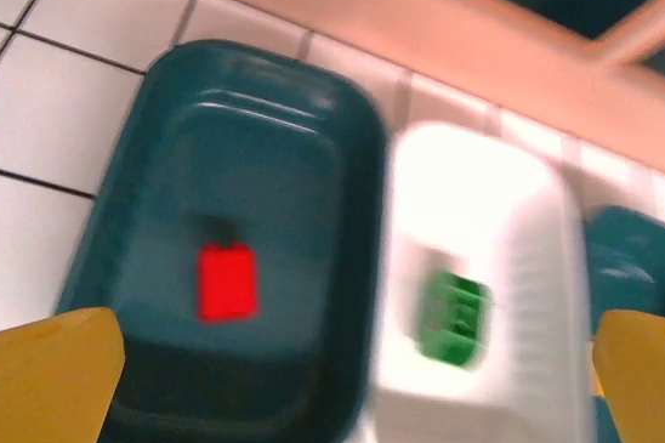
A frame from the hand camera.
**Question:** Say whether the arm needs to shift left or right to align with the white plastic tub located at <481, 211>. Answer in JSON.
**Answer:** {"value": "right"}

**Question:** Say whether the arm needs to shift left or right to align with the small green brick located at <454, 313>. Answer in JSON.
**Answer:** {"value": "right"}

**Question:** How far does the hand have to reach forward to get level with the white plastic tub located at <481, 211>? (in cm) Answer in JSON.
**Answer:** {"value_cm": 28.4}

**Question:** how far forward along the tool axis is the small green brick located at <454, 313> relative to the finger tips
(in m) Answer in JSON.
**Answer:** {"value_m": 0.177}

